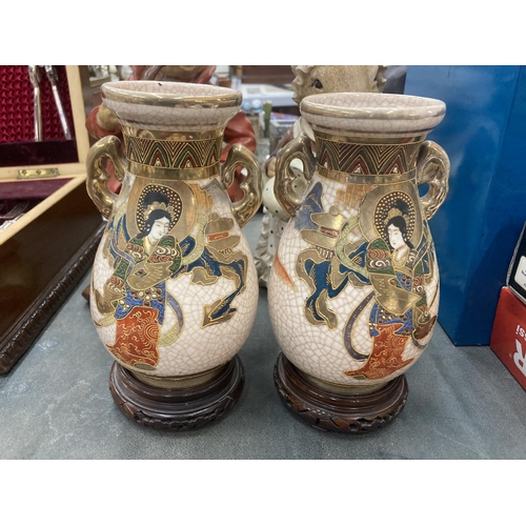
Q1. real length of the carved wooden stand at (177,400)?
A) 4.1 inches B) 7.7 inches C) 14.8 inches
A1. A) 4.1 inches

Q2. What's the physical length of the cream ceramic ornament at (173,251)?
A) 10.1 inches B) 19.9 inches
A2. A) 10.1 inches

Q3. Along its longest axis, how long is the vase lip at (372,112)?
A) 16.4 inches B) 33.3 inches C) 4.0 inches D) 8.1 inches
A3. C) 4.0 inches

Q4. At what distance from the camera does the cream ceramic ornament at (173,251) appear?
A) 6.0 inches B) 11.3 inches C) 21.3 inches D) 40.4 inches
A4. C) 21.3 inches

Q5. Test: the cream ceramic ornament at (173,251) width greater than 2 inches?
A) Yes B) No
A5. A) Yes

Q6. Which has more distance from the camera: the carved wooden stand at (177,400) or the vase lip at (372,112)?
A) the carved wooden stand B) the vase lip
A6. A) the carved wooden stand

